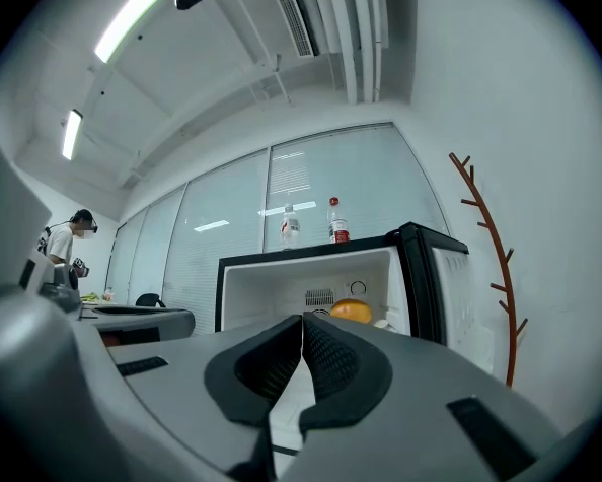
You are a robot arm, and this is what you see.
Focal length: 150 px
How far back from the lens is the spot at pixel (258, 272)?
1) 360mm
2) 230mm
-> 1) 360mm
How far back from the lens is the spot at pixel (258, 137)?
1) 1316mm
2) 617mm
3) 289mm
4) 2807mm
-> 1) 1316mm
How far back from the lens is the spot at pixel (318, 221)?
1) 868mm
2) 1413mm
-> 1) 868mm
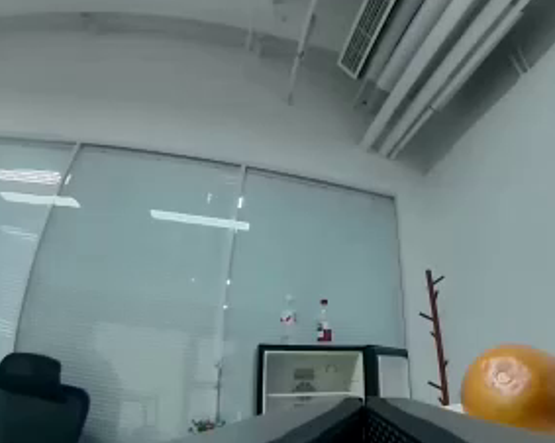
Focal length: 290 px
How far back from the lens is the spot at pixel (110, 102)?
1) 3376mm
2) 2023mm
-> 2) 2023mm
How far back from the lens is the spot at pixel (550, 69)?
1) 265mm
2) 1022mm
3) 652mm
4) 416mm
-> 2) 1022mm
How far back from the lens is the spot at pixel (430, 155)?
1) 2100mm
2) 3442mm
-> 1) 2100mm
